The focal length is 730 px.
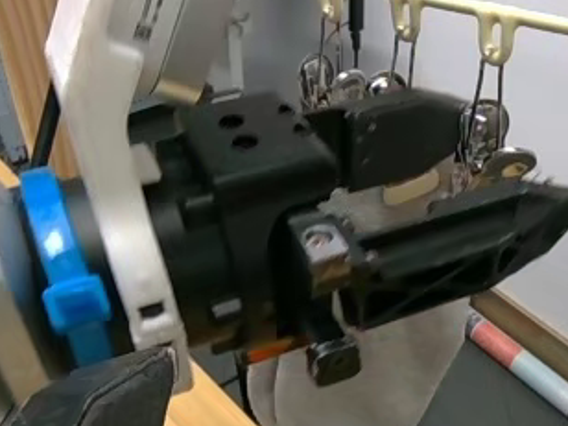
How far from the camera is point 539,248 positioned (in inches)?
7.83

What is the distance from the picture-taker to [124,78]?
0.494 ft

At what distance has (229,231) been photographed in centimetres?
16.6

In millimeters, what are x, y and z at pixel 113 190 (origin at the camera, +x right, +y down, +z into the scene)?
(-35, -4, 155)

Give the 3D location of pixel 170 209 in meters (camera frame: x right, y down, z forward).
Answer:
(-0.025, 0.000, 0.167)

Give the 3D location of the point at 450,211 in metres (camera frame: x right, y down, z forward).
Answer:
(0.043, 0.000, 0.182)

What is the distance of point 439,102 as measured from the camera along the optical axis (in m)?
0.205

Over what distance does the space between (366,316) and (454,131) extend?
0.223 feet

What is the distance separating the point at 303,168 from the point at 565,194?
0.263 feet

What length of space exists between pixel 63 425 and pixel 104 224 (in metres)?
0.083

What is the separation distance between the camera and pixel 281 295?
0.585 feet

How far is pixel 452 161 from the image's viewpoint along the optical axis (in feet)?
0.730

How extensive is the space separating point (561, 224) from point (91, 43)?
13.3 centimetres

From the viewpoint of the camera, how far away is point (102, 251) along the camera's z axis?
159mm

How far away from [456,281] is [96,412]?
12.3 cm

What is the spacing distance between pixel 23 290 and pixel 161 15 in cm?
6.2

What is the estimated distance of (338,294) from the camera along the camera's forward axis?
0.173 meters

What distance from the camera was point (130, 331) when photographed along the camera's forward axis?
0.528 ft
